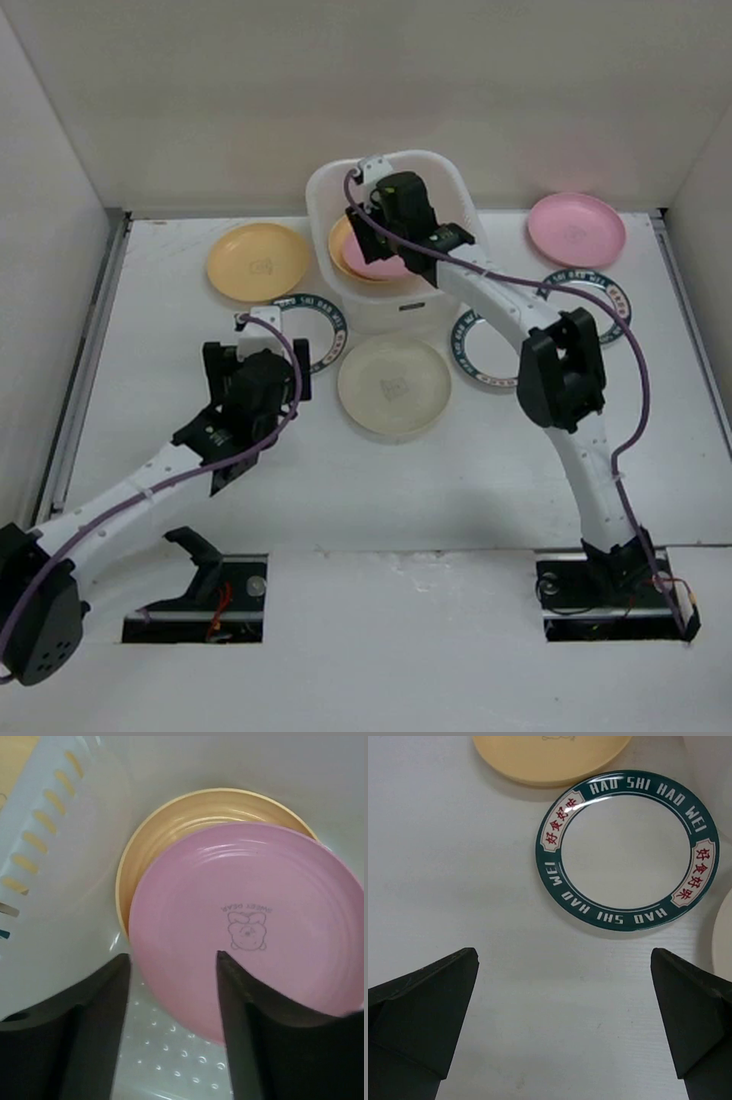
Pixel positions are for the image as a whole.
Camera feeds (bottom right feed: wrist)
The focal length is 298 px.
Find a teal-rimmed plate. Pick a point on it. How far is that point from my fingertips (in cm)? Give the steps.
Where the fingertips would meet: at (567, 954), depth ≈ 14.9 cm
Teal-rimmed plate: at (627, 850), depth ≈ 30.9 cm
Ahead = object depth − fingertip depth = 30.9 − 14.9 = 16.0 cm
Right of the fingertips ≈ 5.6 cm
Down from the fingertips ≈ -9.1 cm
Straight-line distance = √(ahead² + right² + down²) = √(16.0² + 5.6² + (-9.1)²) = 19.2 cm
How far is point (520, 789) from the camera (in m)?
0.346
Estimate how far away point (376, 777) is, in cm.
37.5
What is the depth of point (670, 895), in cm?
28.9
